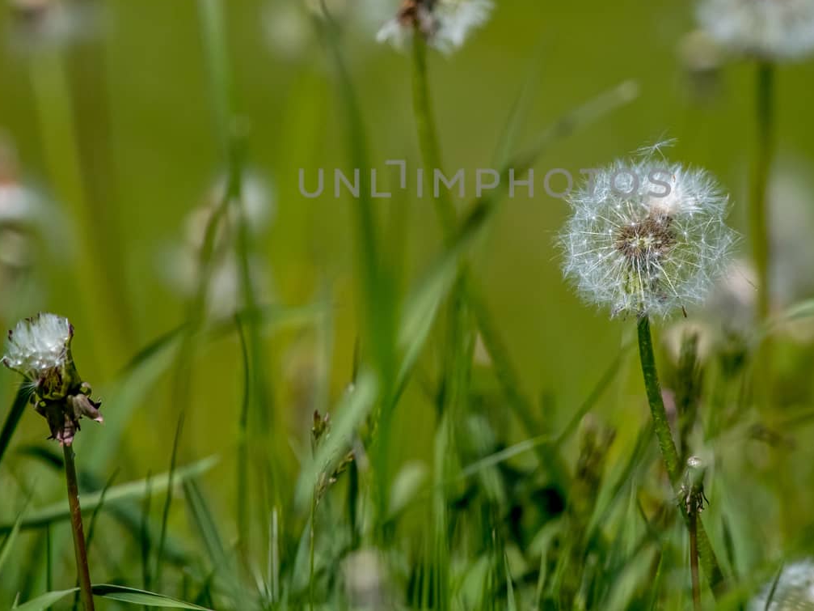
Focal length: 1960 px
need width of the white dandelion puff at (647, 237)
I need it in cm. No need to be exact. Roughly 4 cm.
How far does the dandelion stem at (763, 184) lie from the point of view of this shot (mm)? The dandelion stem at (763, 184) sits about 613 mm away.
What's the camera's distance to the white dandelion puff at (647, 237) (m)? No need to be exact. Somewhere near 0.44 m.
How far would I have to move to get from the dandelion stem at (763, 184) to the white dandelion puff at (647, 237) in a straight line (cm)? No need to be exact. That's roughly 18 cm.
